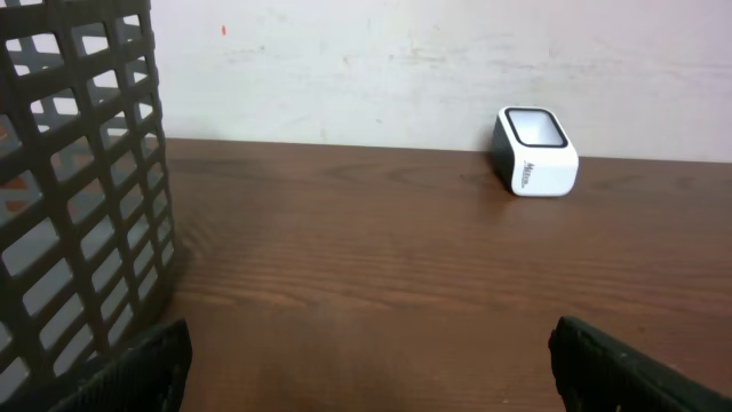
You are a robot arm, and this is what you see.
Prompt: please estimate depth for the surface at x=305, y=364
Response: About 10.6 inches.

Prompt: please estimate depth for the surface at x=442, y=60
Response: About 21.0 inches.

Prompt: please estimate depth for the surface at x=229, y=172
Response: About 20.0 inches.

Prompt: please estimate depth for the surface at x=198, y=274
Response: About 13.3 inches.

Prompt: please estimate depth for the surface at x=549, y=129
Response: About 19.7 inches.

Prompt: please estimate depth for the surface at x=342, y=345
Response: About 11.2 inches.

